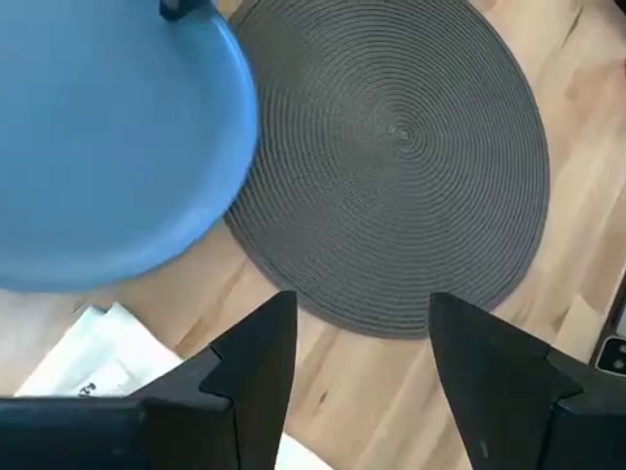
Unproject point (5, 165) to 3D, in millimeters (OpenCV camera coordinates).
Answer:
(-202, -46, 280)

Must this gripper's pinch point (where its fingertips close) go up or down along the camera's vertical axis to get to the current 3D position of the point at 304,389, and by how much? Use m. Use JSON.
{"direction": "down", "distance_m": 0.106}

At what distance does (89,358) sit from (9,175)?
132mm

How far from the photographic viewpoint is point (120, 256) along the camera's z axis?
286 millimetres

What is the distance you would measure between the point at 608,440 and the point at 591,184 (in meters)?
0.547

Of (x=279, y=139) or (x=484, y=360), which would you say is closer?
(x=484, y=360)

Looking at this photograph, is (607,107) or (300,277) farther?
(607,107)

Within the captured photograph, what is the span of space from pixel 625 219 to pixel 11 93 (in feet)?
2.082

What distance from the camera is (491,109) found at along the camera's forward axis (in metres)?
0.456

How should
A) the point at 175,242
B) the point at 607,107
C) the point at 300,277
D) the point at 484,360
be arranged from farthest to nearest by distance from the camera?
the point at 607,107, the point at 300,277, the point at 175,242, the point at 484,360

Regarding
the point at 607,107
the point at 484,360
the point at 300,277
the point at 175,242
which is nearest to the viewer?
the point at 484,360

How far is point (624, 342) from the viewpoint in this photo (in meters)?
0.437

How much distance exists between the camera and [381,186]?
15.50 inches

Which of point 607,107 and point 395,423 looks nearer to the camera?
point 395,423

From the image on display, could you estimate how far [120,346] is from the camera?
0.979 feet

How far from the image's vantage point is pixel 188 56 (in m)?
0.311

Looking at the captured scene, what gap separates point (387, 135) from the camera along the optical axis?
1.329ft

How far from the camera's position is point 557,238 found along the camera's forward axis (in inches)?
18.24

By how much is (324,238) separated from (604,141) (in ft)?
1.325

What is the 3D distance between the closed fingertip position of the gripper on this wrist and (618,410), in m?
0.065

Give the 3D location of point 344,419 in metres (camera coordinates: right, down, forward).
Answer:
(0.027, 0.155, 0.350)

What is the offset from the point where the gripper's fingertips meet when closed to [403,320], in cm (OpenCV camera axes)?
(7.0, 5.8, 27.2)

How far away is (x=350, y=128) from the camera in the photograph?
39.2 cm

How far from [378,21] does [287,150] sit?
0.572 ft

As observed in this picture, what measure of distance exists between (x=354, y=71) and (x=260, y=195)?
157mm

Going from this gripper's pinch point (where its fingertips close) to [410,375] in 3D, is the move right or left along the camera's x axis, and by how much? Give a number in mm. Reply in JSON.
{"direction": "right", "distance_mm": 75}

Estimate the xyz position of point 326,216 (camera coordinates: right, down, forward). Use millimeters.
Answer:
(12, -16, 371)
